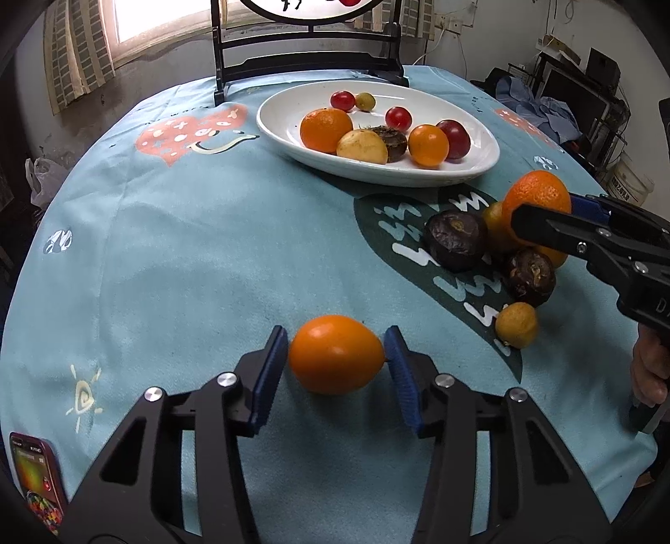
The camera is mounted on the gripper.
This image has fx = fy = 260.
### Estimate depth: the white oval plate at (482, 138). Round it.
about 9 inches

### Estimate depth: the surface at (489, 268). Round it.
about 6 inches

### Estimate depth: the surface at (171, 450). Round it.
about 2 inches

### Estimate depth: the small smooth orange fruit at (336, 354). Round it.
about 4 inches

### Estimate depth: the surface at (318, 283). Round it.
about 6 inches

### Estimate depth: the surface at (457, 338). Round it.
about 5 inches

